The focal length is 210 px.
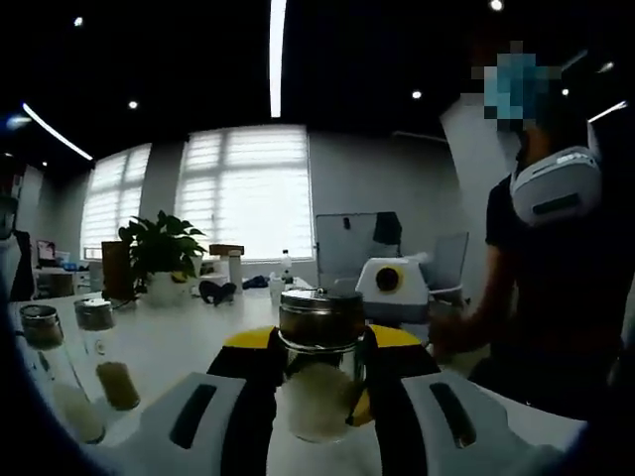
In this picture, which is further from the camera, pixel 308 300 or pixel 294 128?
pixel 294 128

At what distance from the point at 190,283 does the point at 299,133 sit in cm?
239.9

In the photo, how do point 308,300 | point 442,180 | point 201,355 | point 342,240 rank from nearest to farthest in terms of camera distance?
point 308,300 < point 201,355 < point 342,240 < point 442,180

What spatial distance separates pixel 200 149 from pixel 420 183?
3.01 metres

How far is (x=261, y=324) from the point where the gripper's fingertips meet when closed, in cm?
43.5

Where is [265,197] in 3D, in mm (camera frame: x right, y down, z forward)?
(-685, -441, 2340)

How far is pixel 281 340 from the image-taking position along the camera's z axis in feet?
0.31

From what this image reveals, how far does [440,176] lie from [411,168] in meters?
0.53

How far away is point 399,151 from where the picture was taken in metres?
2.63

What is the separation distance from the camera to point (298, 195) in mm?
2413

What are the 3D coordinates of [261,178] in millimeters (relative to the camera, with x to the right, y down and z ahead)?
(-752, -691, 2357)

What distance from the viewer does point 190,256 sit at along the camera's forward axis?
733mm

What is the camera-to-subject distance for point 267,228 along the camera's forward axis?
2305 mm

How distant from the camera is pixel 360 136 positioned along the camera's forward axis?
101.50 inches

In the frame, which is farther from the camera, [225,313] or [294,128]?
[294,128]

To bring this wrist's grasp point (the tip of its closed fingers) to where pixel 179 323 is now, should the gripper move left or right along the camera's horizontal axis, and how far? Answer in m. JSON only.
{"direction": "left", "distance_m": 0.385}

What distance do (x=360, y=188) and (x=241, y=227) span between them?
1483 millimetres

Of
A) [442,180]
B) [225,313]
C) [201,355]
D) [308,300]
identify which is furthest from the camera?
[442,180]

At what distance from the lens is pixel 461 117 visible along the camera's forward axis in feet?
5.07

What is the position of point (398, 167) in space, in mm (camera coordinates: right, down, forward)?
(1001, -927, 2591)

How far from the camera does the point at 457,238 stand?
113.5 centimetres

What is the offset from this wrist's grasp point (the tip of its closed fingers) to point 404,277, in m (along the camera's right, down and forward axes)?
(0.077, -0.012, 0.057)

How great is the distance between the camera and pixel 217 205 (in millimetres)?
2224

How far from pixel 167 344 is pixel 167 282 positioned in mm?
404

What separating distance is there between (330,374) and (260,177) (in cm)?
251.9

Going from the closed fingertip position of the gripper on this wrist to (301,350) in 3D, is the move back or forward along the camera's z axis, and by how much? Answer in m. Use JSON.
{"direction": "back", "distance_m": 0.038}
